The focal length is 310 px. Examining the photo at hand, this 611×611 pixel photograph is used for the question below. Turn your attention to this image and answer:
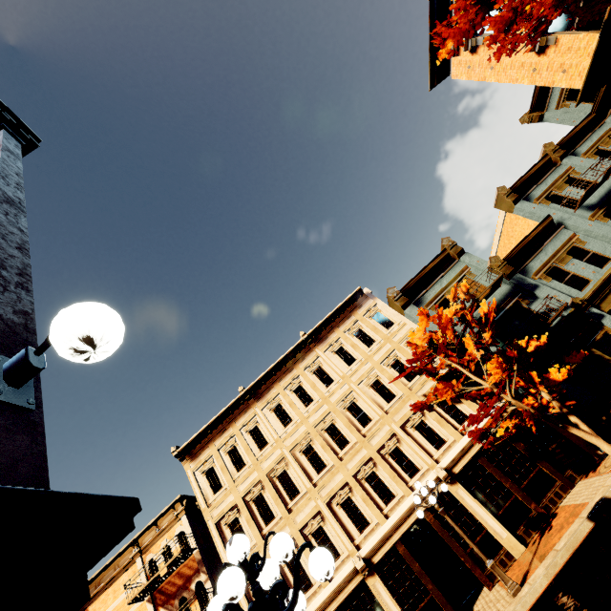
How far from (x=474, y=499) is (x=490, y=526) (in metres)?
0.96

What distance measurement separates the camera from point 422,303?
18094 mm

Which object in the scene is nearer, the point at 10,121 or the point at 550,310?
the point at 10,121

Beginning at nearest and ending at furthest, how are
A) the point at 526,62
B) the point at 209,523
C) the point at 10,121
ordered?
the point at 10,121, the point at 526,62, the point at 209,523

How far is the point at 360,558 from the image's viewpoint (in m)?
12.6

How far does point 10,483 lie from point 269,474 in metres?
16.7

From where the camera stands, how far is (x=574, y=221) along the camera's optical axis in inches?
692

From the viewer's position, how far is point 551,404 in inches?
485

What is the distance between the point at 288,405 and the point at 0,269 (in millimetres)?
16723

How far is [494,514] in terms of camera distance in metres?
12.3

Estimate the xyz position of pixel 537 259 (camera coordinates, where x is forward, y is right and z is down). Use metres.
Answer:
(17.30, 13.11, -2.62)

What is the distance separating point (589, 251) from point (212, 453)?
23751mm

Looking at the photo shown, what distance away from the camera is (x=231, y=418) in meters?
18.2

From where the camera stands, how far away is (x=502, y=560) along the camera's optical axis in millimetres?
11477

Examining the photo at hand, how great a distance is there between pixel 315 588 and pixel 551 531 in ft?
30.5

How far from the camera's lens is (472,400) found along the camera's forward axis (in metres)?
13.5

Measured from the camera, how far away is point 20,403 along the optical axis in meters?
1.46

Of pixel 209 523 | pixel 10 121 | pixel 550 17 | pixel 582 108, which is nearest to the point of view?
pixel 10 121

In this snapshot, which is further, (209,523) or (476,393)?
(209,523)

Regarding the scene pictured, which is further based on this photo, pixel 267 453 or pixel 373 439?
pixel 267 453

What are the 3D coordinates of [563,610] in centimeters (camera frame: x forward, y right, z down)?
(668, 565, 667)

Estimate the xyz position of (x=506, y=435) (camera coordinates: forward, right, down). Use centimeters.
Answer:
(1169, 769, 499)

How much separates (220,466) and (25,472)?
18.0m
